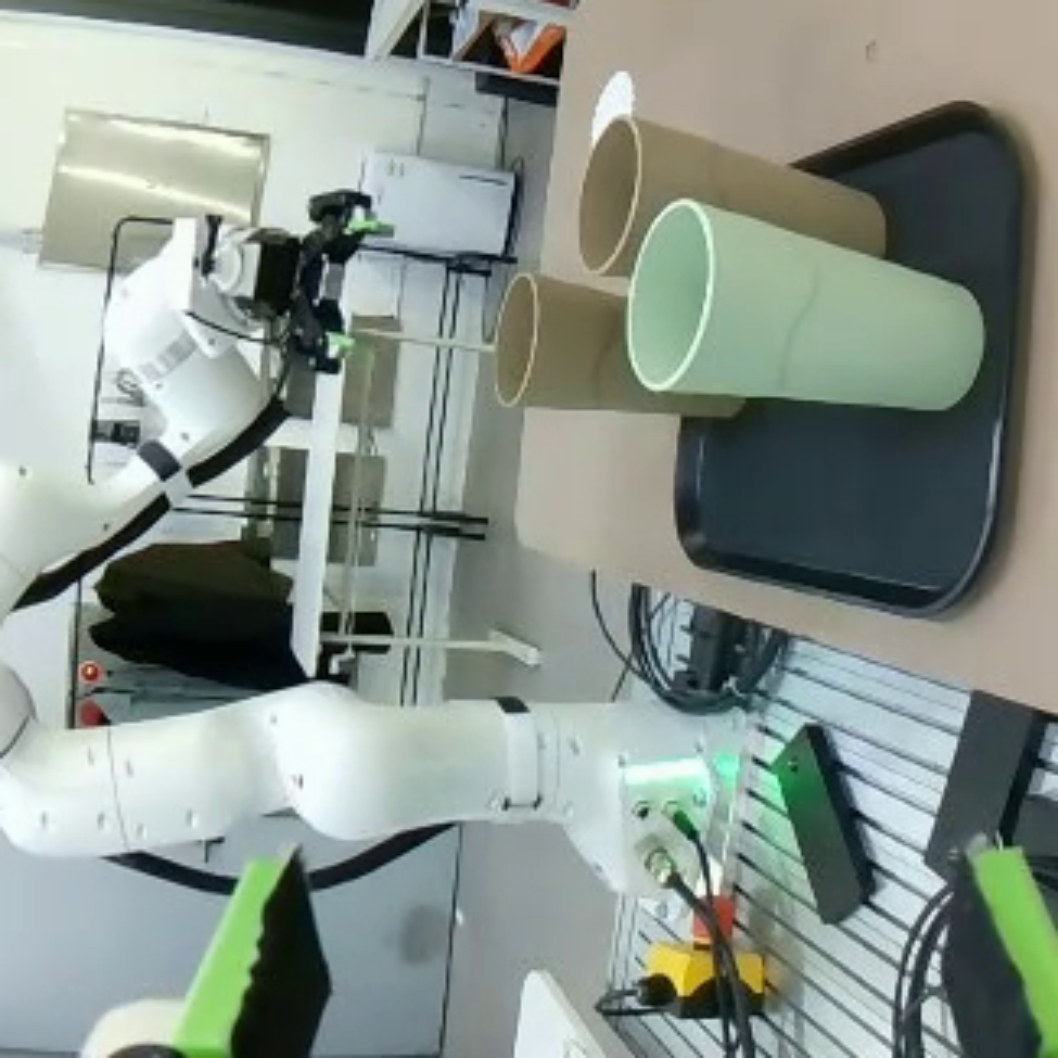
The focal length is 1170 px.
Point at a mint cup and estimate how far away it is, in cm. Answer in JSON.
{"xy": [808, 320], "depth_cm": 49.6}
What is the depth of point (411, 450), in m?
4.534
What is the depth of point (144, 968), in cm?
402.5
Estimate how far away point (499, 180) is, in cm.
435.6
